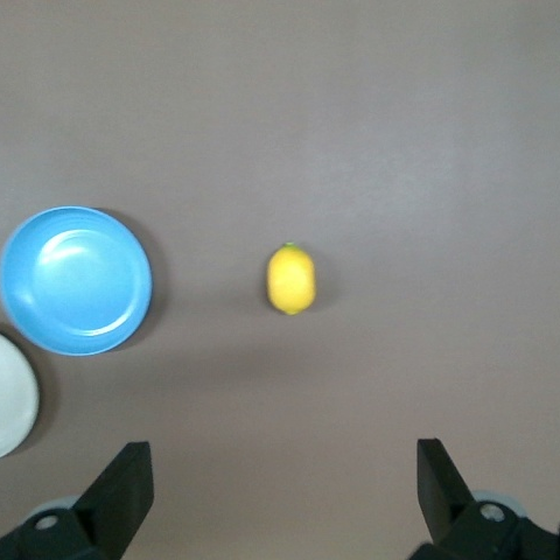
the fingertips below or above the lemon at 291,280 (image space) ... below
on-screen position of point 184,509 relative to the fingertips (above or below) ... below
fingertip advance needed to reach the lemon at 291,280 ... 39 cm
